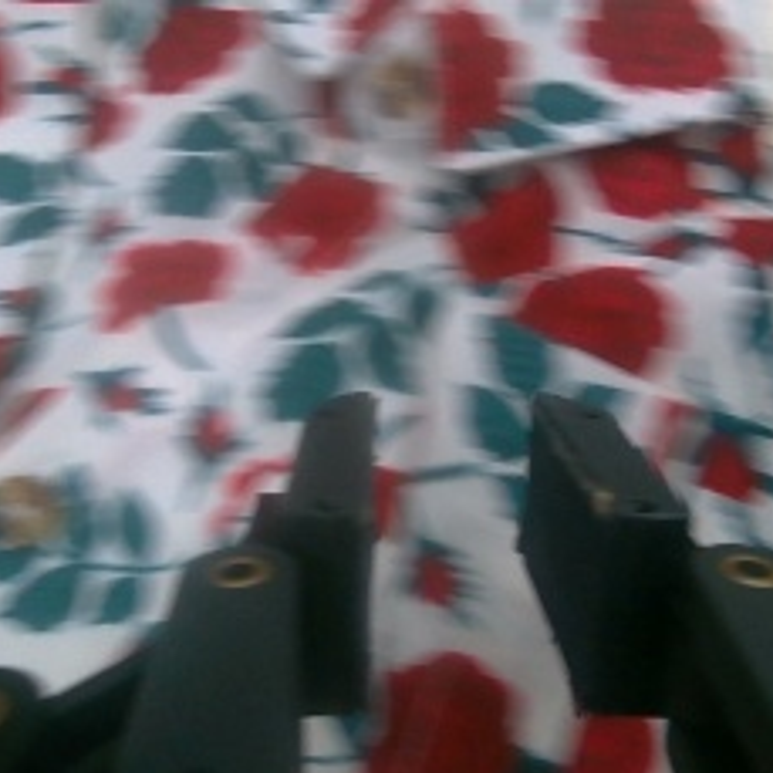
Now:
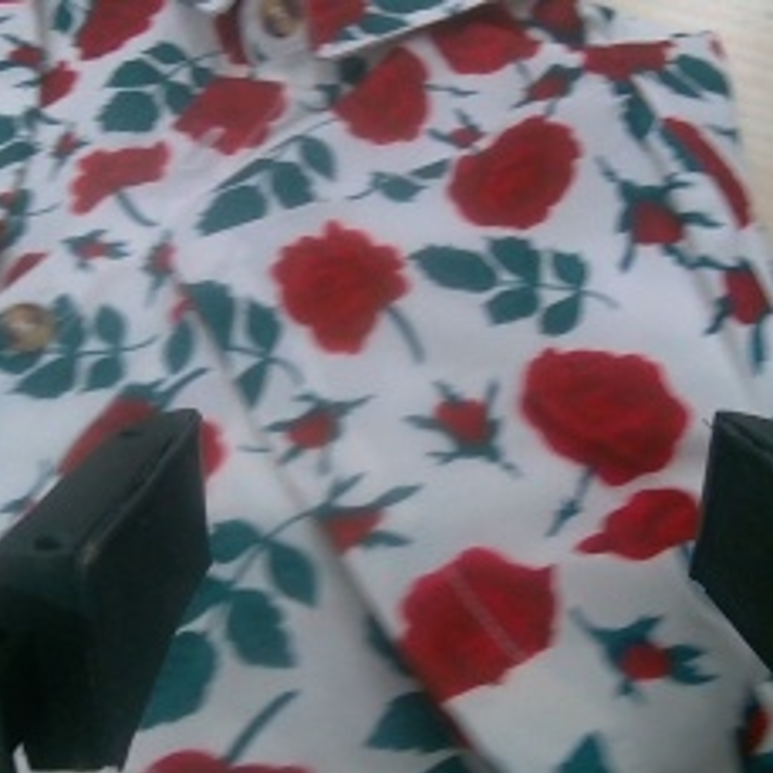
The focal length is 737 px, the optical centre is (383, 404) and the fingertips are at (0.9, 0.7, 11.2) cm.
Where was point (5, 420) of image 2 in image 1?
out of view
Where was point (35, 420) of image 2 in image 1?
[23, 662]
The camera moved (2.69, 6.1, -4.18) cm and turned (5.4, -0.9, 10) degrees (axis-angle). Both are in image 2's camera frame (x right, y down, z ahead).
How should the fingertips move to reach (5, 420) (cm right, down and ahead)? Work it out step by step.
Same point in image 1: out of view, so can't triangulate
Depth ≈ 16.0 cm
Right of the camera = (x - centre x) × depth / focal length = (5 - 383) × 16.0 / 737 = -8.2 cm
Down from the camera = (y - centre y) × depth / focal length = (420 - 404) × 16.0 / 737 = 0.3 cm
Offset = (right, down, depth) - fingertips = (-8.2, 0.3, 16.0) - (0.9, 0.7, 11.2) = (-9.1, -0.4, 4.8) cm
Between the fingers? no
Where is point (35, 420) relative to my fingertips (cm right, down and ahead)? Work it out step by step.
Same point in image 1: (23, 662)
Lens distortion: small
With the camera's turn undone = (23, 662) rotated by (-5.4, 0.9, -10) degrees = (80, 801)
Parallax in y = 801 - 420 = 381 px
Pixels from centre = 801 - 404 = 397 px
Depth = (focal length × move down - pixels from centre × move ahead) / parallax = (737 × 6.1 - 397 × (-4.18)) / 381 = (4495.7 - (-1659.46)) / 381 = 6155.16 / 381 = 16.2 cm
Right of the camera = (x - centre x) × depth / focal length = (35 - 383) × 16.2 / 737 = -7.6 cm
Down from the camera = (y - centre y) × depth / focal length = (420 - 404) × 16.2 / 737 = 0.4 cm
Offset = (right, down, depth) - fingertips = (-7.6, 0.4, 16.2) - (0.9, 0.7, 11.2) = (-8.5, -0.3, 5.0) cm
Between the fingers? no
